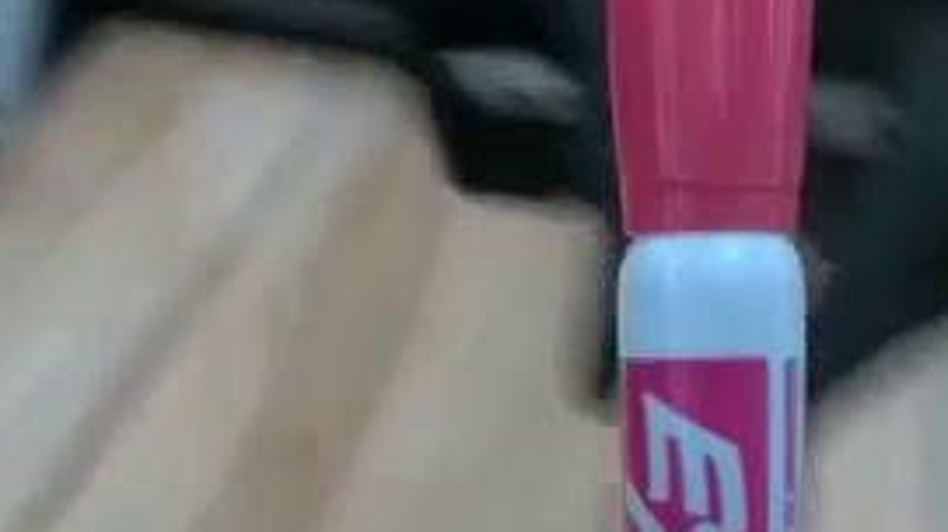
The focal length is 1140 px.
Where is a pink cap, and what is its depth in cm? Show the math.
Pixel: (711, 99)
Edge pixels: (611, 69), (807, 64)
Size in the image = √((807 − 611)² + (69 − 64)²) = 196 px
True size ≈ 1.6 cm
Distance = focal length × true size ÷ size in the image = 1140 × 1.6 ÷ 196 = 9.3 cm
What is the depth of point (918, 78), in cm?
18.4
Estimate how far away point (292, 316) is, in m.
0.46
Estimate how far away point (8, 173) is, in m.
0.52
